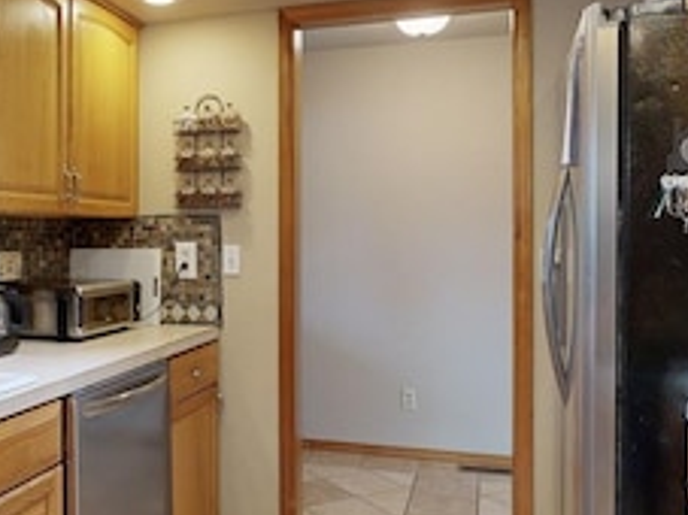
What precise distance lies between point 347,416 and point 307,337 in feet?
1.54

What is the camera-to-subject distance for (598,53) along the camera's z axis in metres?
1.67

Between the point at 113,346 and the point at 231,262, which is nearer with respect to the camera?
the point at 113,346

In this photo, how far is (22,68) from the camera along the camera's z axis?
2106mm

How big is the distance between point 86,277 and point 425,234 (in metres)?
1.82

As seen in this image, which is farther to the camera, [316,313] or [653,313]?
[316,313]

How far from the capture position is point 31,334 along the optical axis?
93.3 inches

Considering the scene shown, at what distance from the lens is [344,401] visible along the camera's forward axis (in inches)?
164

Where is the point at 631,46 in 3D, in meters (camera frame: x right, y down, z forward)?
(0.57, -0.43, 1.65)

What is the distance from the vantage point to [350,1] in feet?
8.82

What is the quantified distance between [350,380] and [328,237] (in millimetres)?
779

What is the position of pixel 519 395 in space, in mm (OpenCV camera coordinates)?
(550, 453, 2642)

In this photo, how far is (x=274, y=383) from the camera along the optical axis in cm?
278

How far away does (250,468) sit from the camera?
280cm

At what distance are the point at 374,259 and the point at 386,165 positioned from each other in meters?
0.50

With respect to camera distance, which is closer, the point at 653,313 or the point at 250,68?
the point at 653,313

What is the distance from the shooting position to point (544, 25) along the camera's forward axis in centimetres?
259

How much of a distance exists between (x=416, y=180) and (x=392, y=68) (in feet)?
1.96

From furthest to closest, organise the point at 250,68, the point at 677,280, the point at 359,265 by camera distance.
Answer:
the point at 359,265 → the point at 250,68 → the point at 677,280

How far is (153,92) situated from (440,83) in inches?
65.3

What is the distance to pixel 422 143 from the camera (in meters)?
3.99

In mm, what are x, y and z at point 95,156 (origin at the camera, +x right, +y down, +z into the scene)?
(-888, -358, 2535)

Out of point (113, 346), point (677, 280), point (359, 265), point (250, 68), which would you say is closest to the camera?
point (677, 280)
